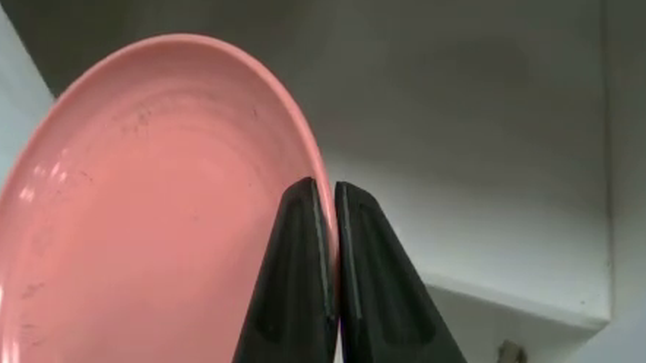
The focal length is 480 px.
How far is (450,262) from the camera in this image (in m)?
0.35

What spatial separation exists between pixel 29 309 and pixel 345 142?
302 mm

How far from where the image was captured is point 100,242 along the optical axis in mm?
183

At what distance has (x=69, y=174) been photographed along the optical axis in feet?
0.64

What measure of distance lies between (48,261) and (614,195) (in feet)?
1.17

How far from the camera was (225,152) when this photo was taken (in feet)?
0.53

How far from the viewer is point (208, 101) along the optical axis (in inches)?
6.56

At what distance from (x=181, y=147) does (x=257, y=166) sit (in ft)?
0.12

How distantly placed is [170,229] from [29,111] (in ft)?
0.67

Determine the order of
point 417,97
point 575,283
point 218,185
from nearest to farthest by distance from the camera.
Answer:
point 218,185 → point 575,283 → point 417,97

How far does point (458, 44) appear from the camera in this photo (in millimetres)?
534

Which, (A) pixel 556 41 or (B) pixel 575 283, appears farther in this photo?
(A) pixel 556 41

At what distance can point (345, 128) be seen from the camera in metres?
0.45

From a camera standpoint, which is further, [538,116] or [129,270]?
[538,116]

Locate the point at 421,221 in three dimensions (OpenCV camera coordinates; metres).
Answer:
(0.077, 0.032, 0.379)

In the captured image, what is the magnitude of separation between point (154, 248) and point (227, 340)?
0.05m

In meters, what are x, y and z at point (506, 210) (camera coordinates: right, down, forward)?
(0.145, 0.023, 0.385)

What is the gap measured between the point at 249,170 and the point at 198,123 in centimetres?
3.0

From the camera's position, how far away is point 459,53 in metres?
0.52

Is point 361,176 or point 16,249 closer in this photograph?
point 16,249

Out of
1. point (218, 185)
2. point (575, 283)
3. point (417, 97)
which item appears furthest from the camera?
point (417, 97)

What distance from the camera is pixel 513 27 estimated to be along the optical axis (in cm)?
55.0

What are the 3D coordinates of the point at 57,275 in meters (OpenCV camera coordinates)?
(-0.110, 0.039, 0.188)
